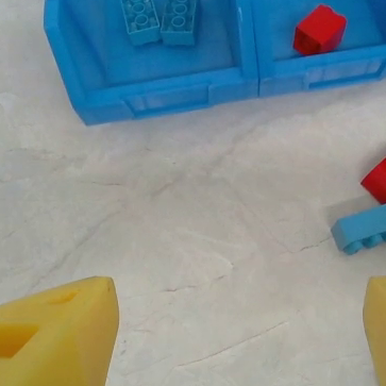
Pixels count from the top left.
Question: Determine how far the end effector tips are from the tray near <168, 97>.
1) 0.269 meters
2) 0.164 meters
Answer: 1

